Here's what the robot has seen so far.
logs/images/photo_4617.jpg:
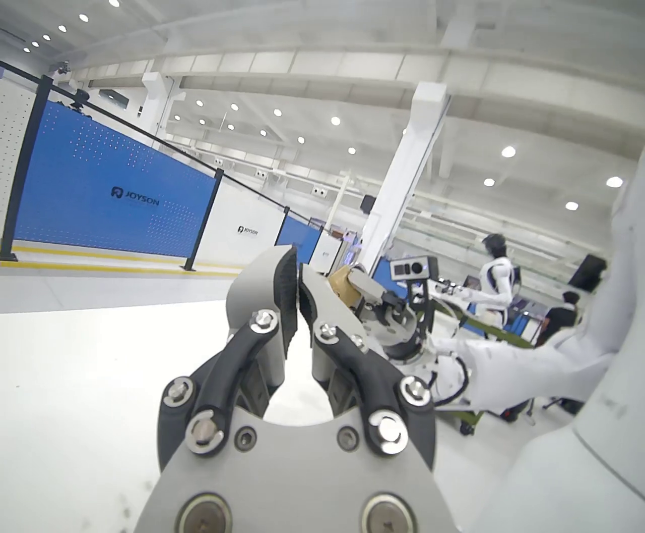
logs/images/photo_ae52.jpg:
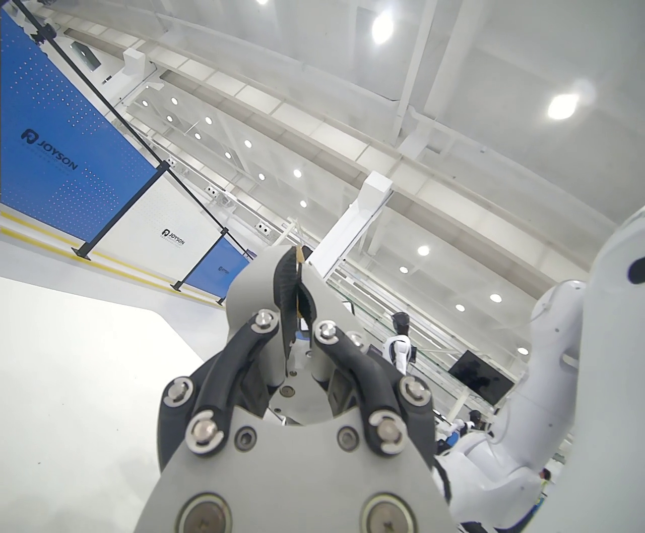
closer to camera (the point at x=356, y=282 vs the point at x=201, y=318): The point at x=201, y=318.
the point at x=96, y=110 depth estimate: 1.58 meters.
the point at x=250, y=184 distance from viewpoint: 7.24 meters.
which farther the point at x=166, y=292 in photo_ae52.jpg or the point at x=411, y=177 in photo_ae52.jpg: The point at x=411, y=177 in photo_ae52.jpg.
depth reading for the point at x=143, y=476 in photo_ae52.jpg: 0.27 meters.
